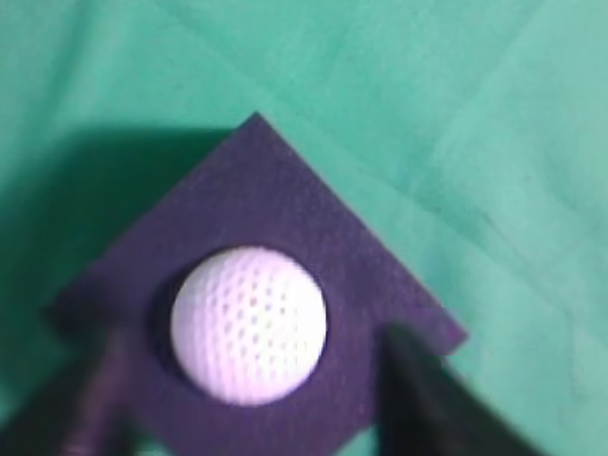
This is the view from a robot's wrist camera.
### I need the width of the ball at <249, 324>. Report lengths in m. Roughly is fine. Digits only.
0.04

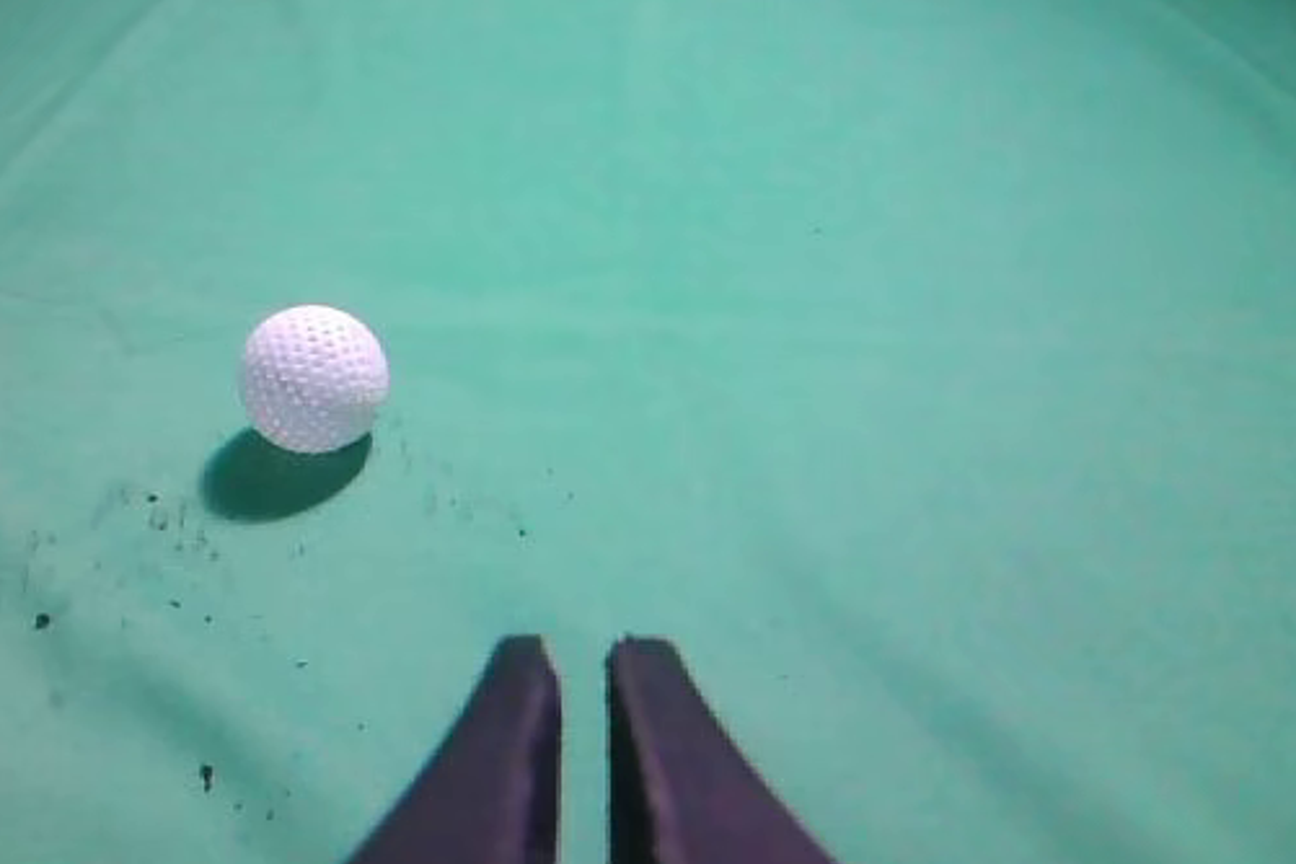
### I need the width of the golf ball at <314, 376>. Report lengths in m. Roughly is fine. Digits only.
0.04

